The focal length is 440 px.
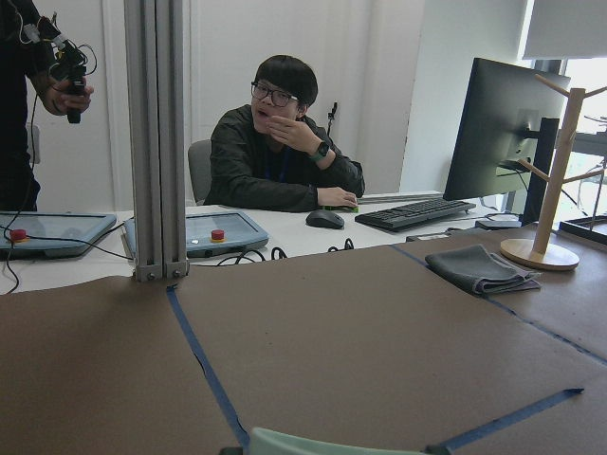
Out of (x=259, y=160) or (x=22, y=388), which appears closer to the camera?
(x=22, y=388)

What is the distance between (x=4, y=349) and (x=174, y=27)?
0.384m

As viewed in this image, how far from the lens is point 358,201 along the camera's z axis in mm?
1462

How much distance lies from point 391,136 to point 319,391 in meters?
2.108

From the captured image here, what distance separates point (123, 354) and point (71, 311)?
0.384 ft

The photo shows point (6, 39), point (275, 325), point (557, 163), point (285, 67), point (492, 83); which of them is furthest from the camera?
point (285, 67)

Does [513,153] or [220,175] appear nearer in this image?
[513,153]

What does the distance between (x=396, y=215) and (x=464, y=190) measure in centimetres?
26.6

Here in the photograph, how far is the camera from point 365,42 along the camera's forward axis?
97.23 inches

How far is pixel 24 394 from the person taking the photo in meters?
0.371

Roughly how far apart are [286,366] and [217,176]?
1012 millimetres

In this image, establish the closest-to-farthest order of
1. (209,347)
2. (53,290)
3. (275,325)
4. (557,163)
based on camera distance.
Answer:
(209,347) → (275,325) → (53,290) → (557,163)

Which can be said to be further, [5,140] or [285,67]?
[285,67]

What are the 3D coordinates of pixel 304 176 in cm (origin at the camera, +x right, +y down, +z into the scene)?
(0.3, -17.8, 146.9)

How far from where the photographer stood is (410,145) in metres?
2.288

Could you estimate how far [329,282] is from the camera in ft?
2.065

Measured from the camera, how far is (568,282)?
0.685 metres

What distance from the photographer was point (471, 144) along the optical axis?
97.9 cm

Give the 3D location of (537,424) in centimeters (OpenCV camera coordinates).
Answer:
(20.1, 16.7, 37.8)

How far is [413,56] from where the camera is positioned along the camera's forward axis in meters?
2.180

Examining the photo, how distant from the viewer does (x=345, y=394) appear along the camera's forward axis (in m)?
0.400

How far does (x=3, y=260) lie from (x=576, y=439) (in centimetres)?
96.7

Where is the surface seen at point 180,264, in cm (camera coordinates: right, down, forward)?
(-16.4, 4.7, 58.9)
